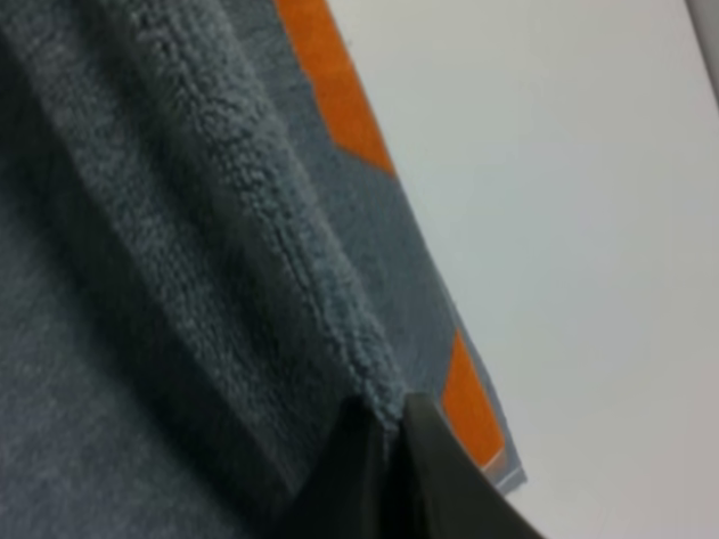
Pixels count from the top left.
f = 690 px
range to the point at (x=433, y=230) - 24.8 cm
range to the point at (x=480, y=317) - 25.6 cm
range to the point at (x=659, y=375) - 29.8 cm
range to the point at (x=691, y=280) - 30.9 cm
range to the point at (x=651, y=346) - 29.6 cm
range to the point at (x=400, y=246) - 23.3 cm
